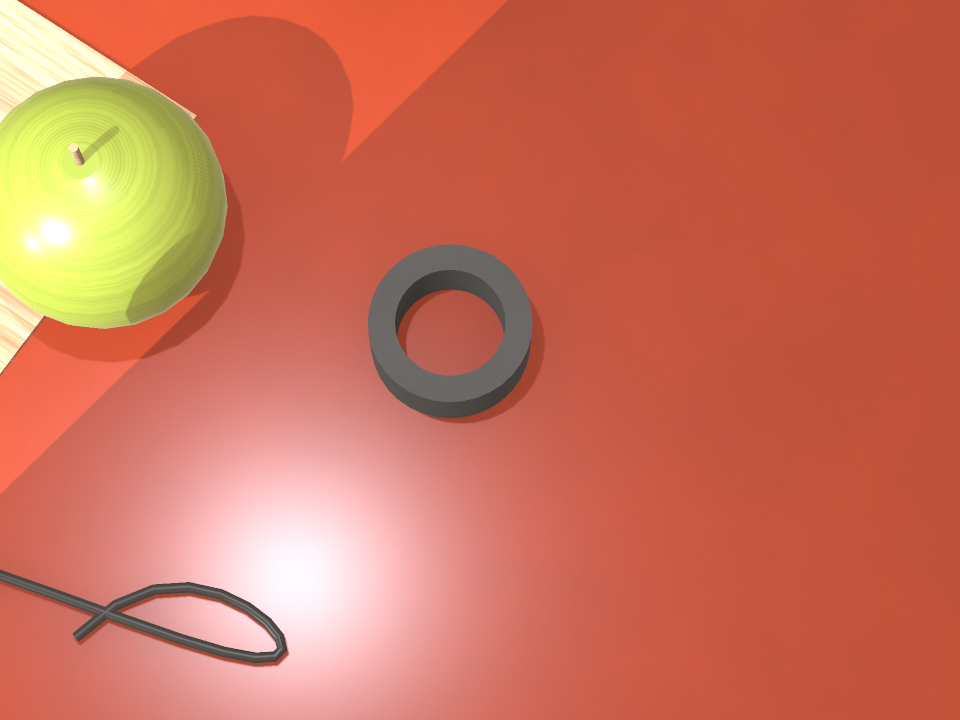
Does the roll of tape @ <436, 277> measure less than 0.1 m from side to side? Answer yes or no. Yes.
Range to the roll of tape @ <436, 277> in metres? 0.616
